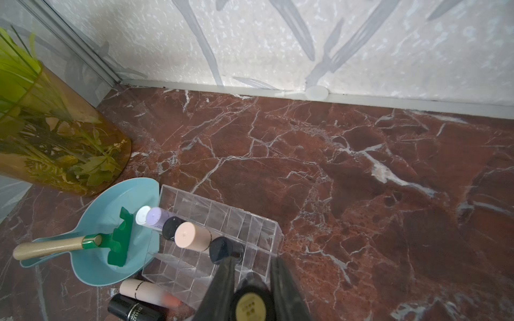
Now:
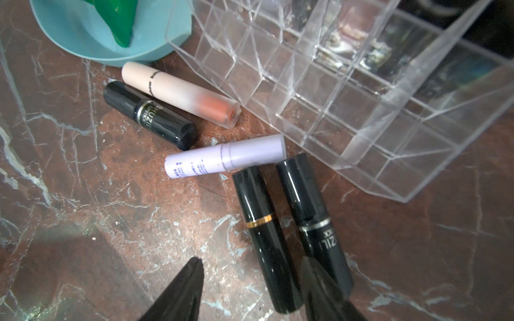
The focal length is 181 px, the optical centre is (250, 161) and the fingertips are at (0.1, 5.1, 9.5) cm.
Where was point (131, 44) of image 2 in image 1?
[126, 263]
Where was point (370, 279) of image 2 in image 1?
out of view
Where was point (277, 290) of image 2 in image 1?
out of view
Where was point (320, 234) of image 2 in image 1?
out of view
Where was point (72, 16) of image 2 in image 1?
[92, 254]
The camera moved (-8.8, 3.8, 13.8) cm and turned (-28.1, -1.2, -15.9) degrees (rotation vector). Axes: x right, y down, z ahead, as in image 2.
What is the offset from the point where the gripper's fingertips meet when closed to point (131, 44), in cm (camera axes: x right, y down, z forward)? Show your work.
In image 1: (126, 263)
Lens distortion: small, but non-square pixels can throw off triangulation
Estimated depth ≈ 15.3 cm
Right of the camera ≈ -10.1 cm
Down from the camera ≈ -9.3 cm
Offset = (right, down, depth) - fingertips = (-10.1, -9.3, 15.3) - (0.1, 5.1, 9.5) = (-10.2, -14.4, 5.8) cm
If I closed now, would that point be between the fingertips? no
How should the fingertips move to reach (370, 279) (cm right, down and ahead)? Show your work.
In image 1: out of view, so can't triangulate
Estimated depth ≈ 10.8 cm
Right of the camera ≈ 7.2 cm
Down from the camera ≈ 6.6 cm
Offset = (right, down, depth) - fingertips = (7.2, 6.6, 10.8) - (0.1, 5.1, 9.5) = (7.1, 1.5, 1.3) cm
If I closed now, would that point be between the fingertips? no
